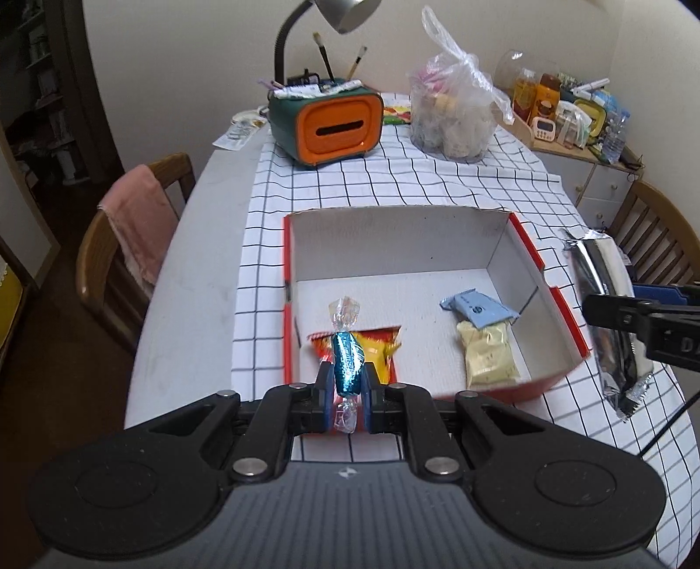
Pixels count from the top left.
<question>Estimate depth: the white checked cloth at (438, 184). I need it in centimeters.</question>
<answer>58.7</answer>
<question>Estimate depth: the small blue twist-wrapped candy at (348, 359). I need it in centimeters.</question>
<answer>14.3</answer>
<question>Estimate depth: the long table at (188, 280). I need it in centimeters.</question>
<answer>42.5</answer>
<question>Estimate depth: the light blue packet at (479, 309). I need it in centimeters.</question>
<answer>36.0</answer>
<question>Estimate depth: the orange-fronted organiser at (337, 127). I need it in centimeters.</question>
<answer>55.7</answer>
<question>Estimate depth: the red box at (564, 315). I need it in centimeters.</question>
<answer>28.1</answer>
